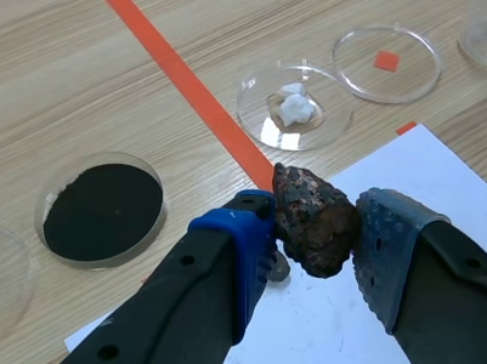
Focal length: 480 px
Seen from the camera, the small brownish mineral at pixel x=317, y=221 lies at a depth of 0.13 m.
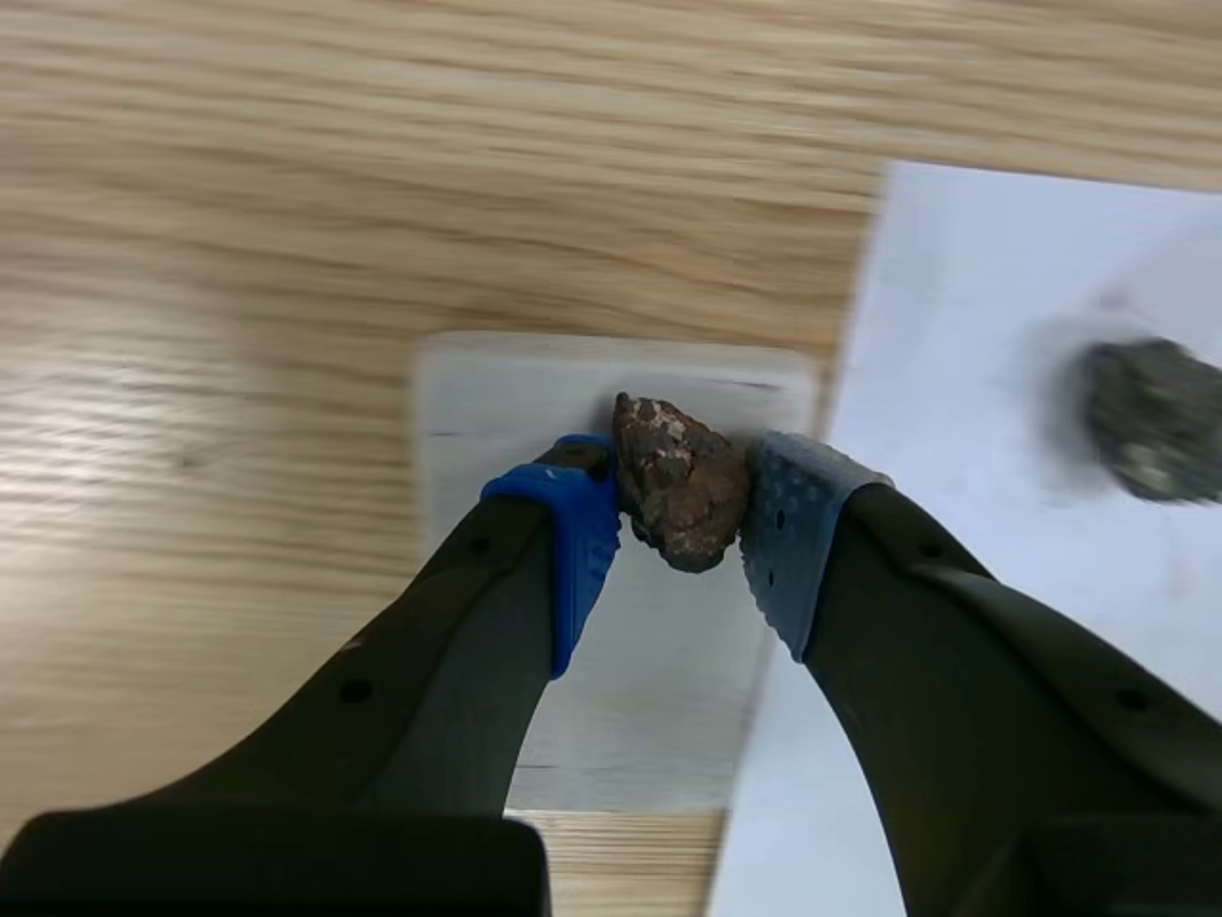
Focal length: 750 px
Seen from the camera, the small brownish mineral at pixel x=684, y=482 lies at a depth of 0.13 m.
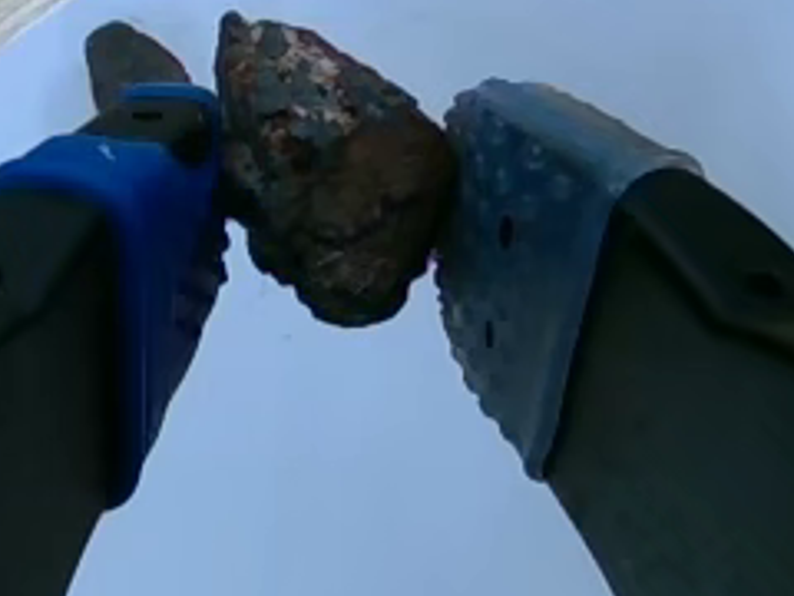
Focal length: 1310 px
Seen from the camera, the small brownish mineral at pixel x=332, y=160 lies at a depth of 0.13 m.
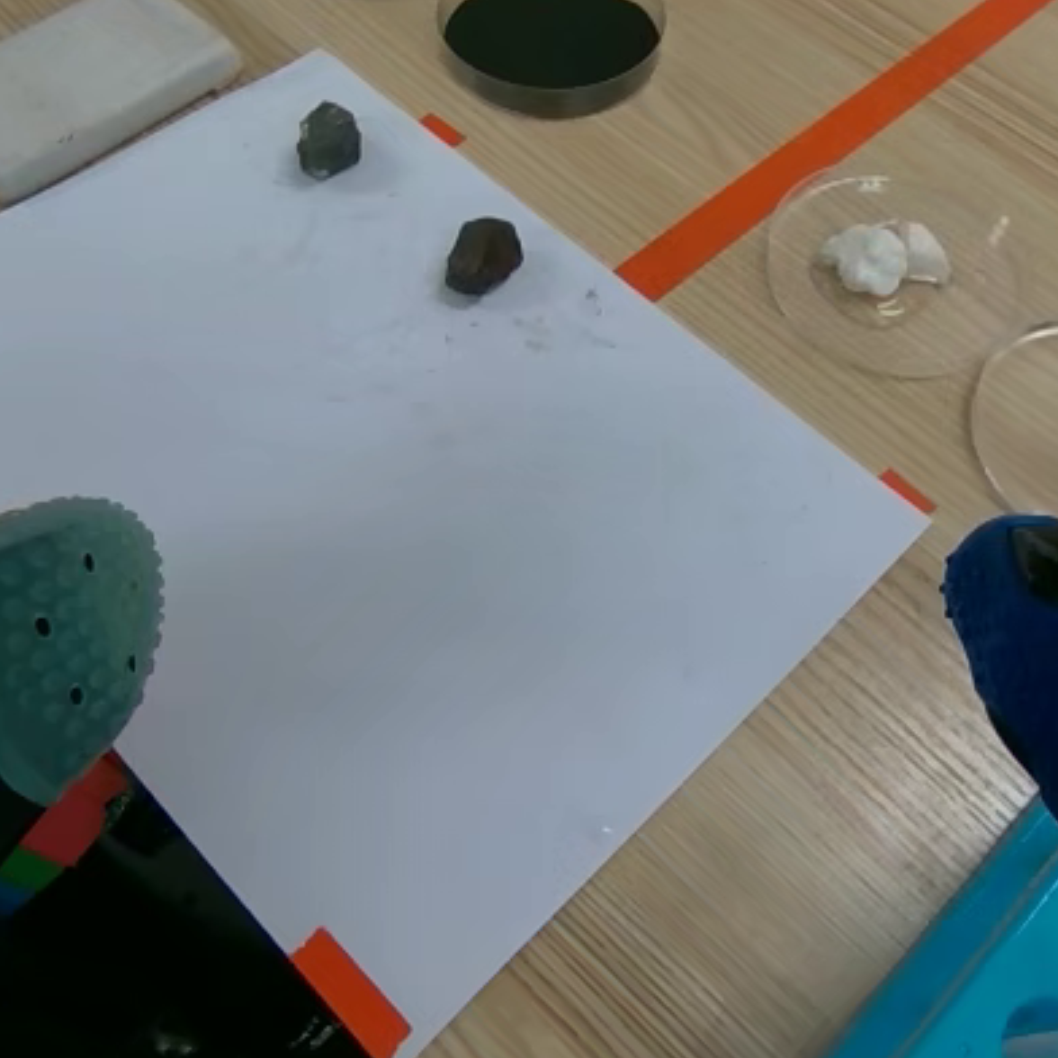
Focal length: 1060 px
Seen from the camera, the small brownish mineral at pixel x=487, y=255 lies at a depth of 0.34 m.
